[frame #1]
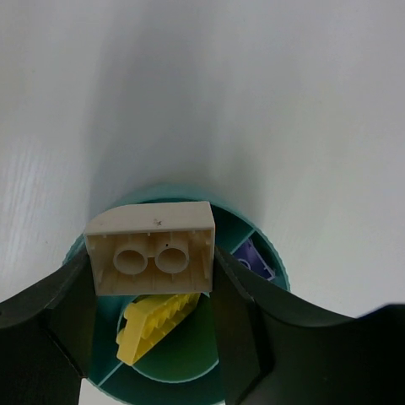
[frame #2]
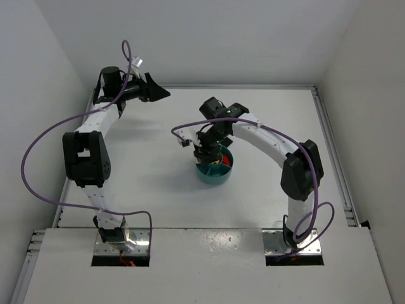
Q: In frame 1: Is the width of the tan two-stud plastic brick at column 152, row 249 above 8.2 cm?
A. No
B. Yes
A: A
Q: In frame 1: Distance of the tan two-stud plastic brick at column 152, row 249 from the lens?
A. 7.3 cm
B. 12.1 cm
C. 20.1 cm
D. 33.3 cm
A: B
